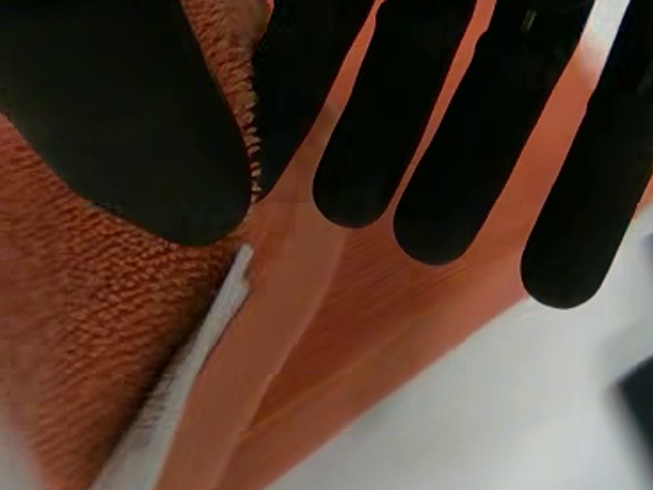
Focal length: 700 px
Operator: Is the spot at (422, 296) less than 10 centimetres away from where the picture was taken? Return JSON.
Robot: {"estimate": false}
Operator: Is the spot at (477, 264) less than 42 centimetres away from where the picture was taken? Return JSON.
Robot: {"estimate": true}
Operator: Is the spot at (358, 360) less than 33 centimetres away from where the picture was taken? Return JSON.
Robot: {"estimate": true}
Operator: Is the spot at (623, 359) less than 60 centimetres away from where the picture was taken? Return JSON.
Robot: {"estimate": true}
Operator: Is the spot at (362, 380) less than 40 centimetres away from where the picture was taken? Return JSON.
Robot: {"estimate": true}
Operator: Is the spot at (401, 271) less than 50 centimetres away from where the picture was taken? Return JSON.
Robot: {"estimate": true}
